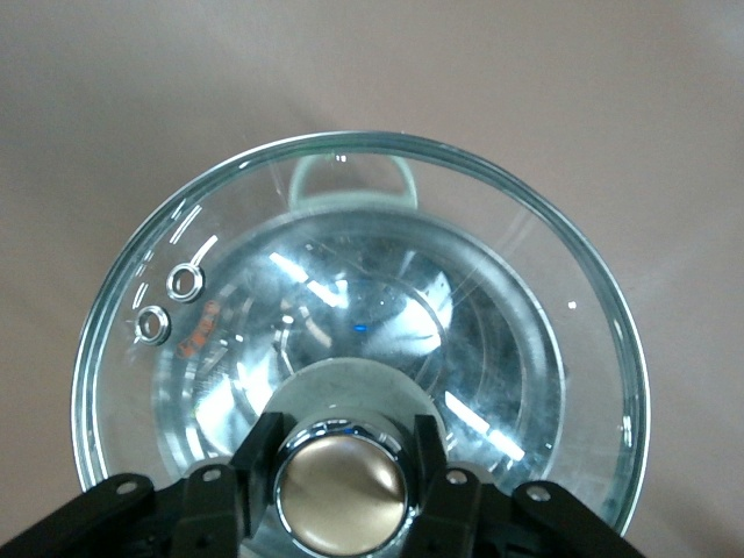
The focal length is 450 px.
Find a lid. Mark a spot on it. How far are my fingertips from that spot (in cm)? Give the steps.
Where the fingertips would meet: at (347, 454), depth ≈ 16.4 cm
Lid: at (393, 250), depth ≈ 18.6 cm
Forward = object depth - fingertip depth = 18.6 - 16.4 = 2.2 cm
Right of the fingertips ≈ 1.8 cm
Down from the fingertips ≈ -7.6 cm
Total distance = sqrt(forward^2 + right^2 + down^2) = sqrt(2.2^2 + 1.8^2 + (-7.6)^2) = 8.1 cm
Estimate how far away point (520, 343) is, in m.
0.192
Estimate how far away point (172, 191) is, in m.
0.362
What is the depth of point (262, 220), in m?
0.183
